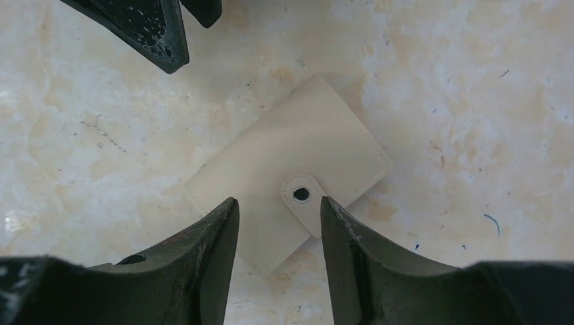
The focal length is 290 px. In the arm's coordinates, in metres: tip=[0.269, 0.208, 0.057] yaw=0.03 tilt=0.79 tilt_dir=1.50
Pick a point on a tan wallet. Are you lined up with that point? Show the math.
Tan wallet: at (307, 155)
Going straight down, the gripper lands at: (275, 195)
Gap right in the image ≈ 0.018 m
Gap up in the image ≈ 0.023 m
Image right, in the arm's axes = (cos(yaw), sin(yaw)) = (cos(0.03), sin(0.03)) = (1.000, 0.030)
Image up, in the arm's axes = (-sin(yaw), cos(yaw)) = (-0.030, 1.000)
Move = gap right × image right + gap up × image up = 0.018 × (1.000, 0.030) + 0.023 × (-0.030, 1.000) = (0.017, 0.024) m
Goal = tip + move = (0.269, 0.208) + (0.017, 0.024) = (0.286, 0.232) m
Distance to move = √(0.017² + 0.024²) = 0.029 m
Lined up (within 0.02 m)? 0.029 ≥ 0.02, so no
